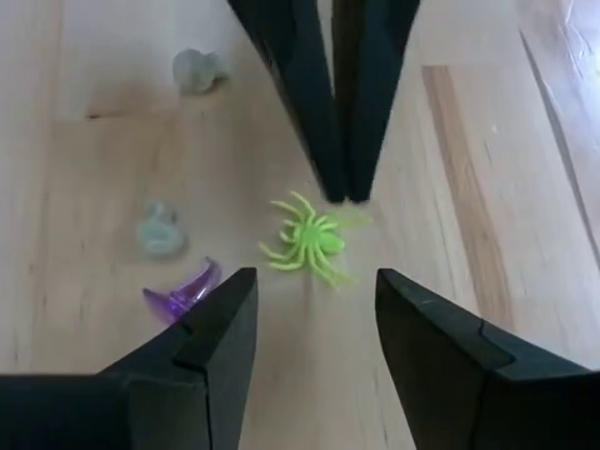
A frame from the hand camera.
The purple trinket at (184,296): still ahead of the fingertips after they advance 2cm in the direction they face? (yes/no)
no
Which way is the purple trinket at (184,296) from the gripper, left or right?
left
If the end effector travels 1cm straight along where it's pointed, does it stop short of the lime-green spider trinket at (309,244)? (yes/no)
yes
